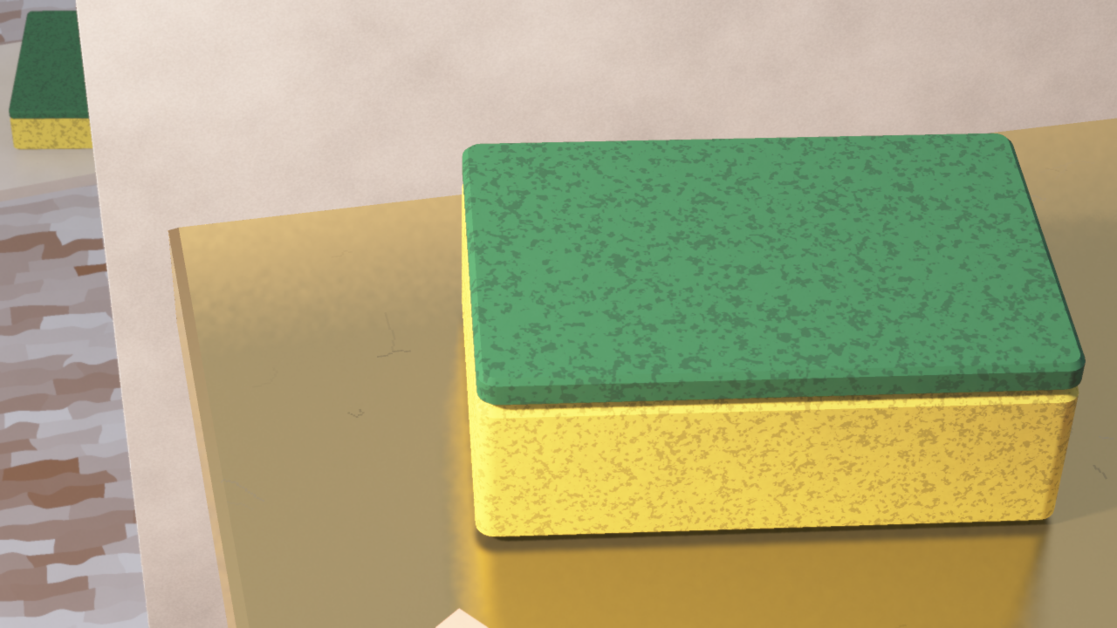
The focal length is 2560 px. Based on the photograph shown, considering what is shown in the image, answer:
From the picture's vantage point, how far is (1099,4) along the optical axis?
2.409ft

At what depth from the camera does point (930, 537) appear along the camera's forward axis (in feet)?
1.453

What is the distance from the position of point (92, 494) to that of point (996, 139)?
937mm

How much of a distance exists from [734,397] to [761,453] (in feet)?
0.046

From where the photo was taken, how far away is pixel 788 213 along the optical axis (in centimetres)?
45.0

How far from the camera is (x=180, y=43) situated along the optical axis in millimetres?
674

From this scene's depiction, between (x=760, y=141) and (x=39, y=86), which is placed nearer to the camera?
(x=760, y=141)

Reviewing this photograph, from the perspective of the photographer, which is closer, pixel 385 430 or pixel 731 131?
pixel 385 430

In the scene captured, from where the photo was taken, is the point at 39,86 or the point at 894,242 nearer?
the point at 894,242

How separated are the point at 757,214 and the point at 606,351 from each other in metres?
0.046

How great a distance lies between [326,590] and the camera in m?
0.430

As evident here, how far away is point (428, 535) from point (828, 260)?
8.4cm

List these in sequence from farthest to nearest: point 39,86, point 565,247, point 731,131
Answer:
point 39,86 → point 731,131 → point 565,247

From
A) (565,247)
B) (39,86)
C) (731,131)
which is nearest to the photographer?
(565,247)

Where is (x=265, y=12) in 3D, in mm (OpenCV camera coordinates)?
(-77, -79, 674)

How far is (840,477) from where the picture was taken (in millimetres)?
434

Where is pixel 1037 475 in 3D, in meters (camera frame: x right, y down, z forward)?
(0.082, 0.028, 0.437)

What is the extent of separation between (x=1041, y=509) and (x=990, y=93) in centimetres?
32.3

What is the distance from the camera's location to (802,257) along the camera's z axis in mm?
441

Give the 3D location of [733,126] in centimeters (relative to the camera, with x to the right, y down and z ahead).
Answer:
(5.0, -5.4, 73.3)

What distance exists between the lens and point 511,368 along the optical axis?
41.7 cm

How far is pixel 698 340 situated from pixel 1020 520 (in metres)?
0.068

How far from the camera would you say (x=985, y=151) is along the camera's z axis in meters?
0.466
